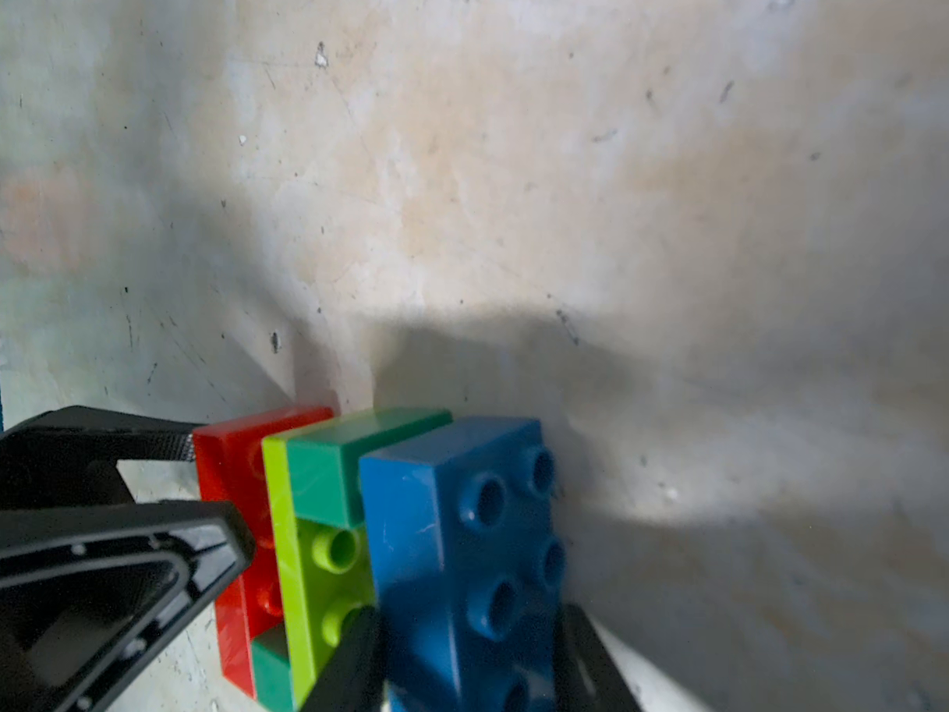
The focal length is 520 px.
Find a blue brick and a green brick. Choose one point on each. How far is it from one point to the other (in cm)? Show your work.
Blue brick: at (465, 547), depth ≈ 8.1 cm
Green brick: at (324, 450), depth ≈ 9.6 cm
Gap across the image ≈ 2.8 cm
Depth gap = 9.6 - 8.1 = 1.5 cm
Total distance = sqrt(gap across the image^2 + depth gap^2) = sqrt(2.8^2 + 1.5^2) = 3.2 cm
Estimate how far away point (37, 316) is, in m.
0.379
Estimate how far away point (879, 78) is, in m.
0.067
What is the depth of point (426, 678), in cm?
8.2
